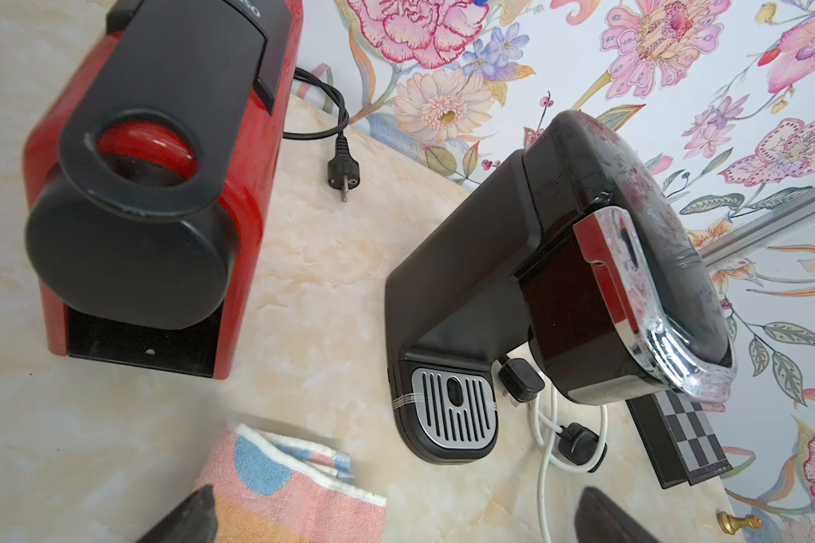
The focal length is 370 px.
[request] How far does the towel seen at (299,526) lie from the point of view of this shot?
[reply] 22.9 centimetres
[request] Which is nearer the gripper, the red coffee machine seen at (153,145) or the black coffee machine seen at (562,261)?
[reply] the red coffee machine
[request] The towel sideways from the fingers: how far?
[reply] 6.1 centimetres to the left
